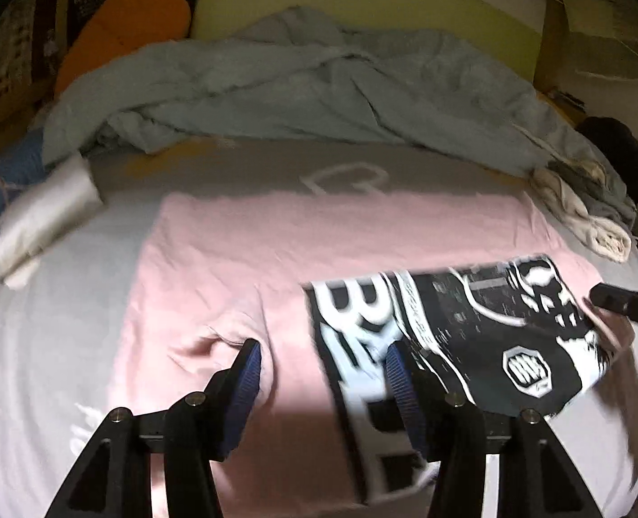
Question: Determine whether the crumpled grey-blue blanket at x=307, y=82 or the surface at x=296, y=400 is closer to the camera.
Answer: That's the surface at x=296, y=400.

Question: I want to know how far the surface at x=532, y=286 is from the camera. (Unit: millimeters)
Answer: About 183 millimeters.

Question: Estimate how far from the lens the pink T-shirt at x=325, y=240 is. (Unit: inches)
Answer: 9.2 inches, roughly.

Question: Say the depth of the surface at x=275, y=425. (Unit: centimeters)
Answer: Roughly 11.6 centimeters.

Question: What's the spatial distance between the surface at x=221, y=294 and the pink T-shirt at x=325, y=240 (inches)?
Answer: 3.9 inches

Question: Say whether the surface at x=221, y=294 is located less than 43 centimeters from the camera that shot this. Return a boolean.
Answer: true

